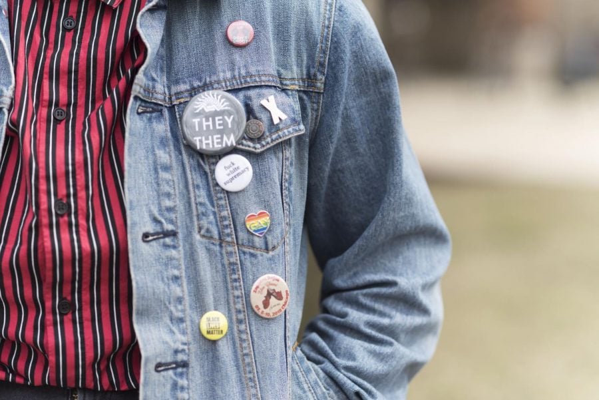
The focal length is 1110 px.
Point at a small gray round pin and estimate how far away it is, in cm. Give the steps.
Pixel: (213, 122)
Endpoints: (192, 148), (234, 97)
Apparent size = sqrt((234 - 192)^2 + (148 - 97)^2) = 66 px
Physical size: about 5.9 cm
Distance from the camera = focal length * physical size / apparent size = 1110 * 5.9 / 66 = 99.2 cm
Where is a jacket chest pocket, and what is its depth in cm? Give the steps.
Pixel: (266, 183)
Endpoints: (230, 241), (275, 88)
Apparent size = sqrt((275 - 230)^2 + (241 - 88)^2) = 159 px
Physical size: about 14.3 cm
Distance from the camera = focal length * physical size / apparent size = 1110 * 14.3 / 159 = 99.8 cm
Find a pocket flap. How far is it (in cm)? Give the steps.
Pixel: (269, 115)
Endpoints: (260, 86), (278, 142)
Apparent size = sqrt((278 - 260)^2 + (142 - 86)^2) = 59 px
Physical size: about 5.4 cm
Distance from the camera = focal length * physical size / apparent size = 1110 * 5.4 / 59 = 101.6 cm
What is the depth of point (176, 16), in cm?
100.2
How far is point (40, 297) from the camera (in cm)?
96.4
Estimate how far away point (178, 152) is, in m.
0.981
